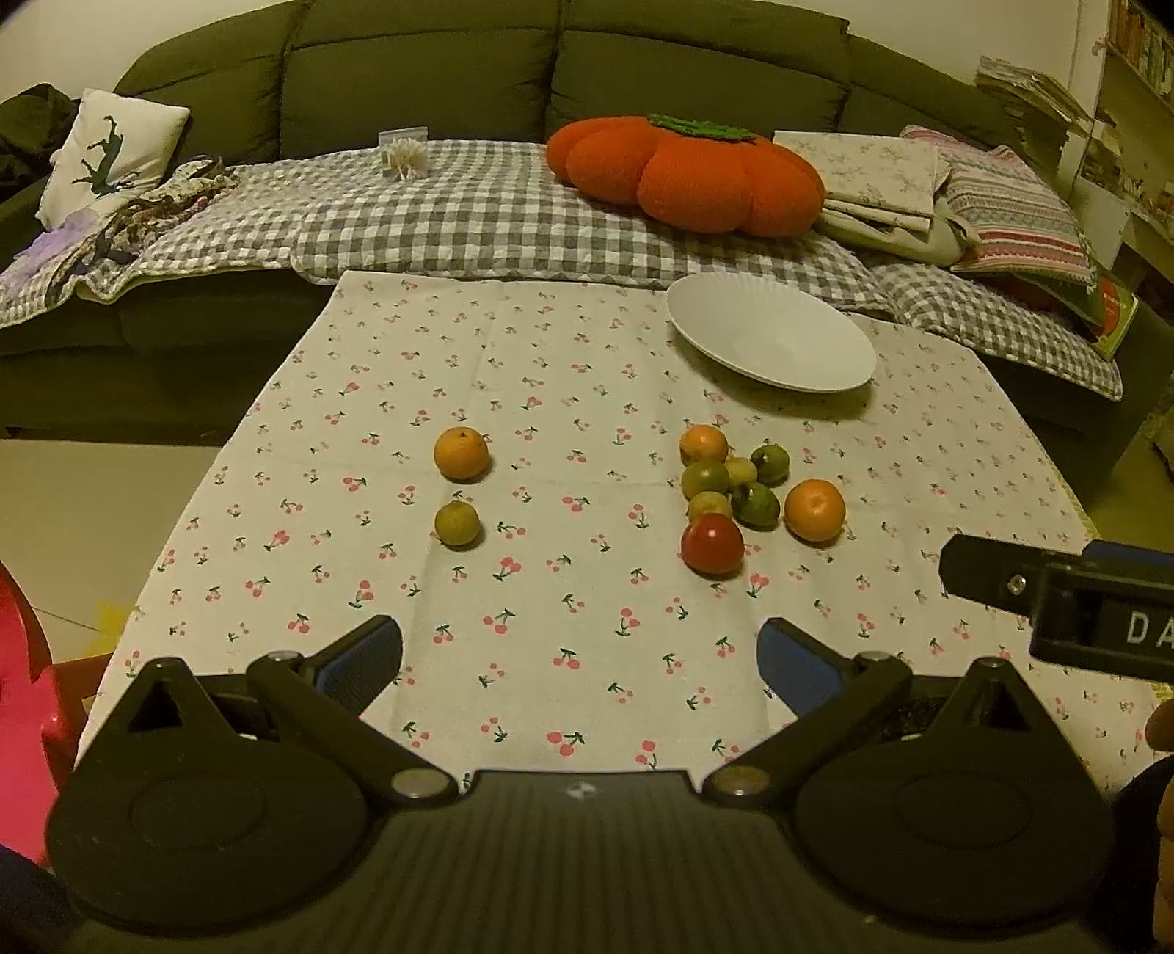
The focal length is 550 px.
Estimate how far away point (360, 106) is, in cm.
82.4
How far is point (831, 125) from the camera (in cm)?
82.8
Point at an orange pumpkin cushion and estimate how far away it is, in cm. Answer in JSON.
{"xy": [686, 175], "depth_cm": 51.0}
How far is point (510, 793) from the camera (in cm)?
5.8
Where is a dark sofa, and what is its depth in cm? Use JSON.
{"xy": [439, 80], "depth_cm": 80.8}
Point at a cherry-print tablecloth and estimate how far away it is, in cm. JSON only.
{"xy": [557, 366], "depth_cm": 45.9}
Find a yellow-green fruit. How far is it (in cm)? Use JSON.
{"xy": [456, 523], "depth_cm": 31.1}
